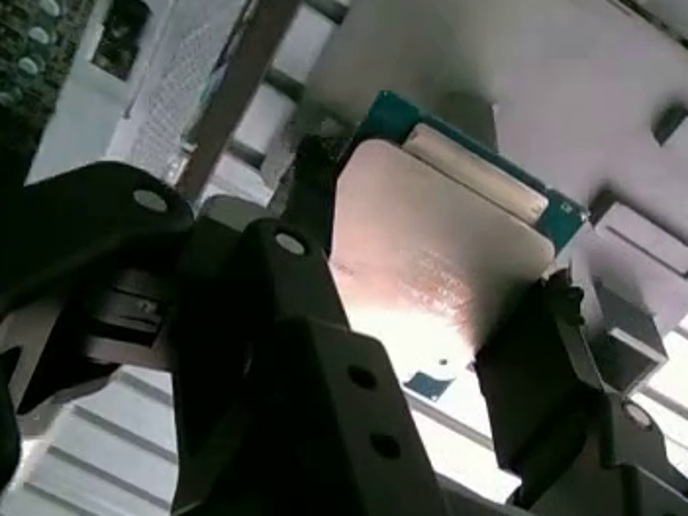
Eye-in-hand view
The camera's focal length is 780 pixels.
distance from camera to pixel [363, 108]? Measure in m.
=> Maybe 0.358 m.
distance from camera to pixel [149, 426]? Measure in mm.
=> Close to 465 mm.
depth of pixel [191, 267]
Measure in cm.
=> Depth: 10.8 cm.
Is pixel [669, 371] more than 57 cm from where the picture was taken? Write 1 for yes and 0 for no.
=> 0
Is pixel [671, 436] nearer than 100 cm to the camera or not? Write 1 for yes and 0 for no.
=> 1
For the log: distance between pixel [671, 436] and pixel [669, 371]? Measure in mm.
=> Just about 45 mm.
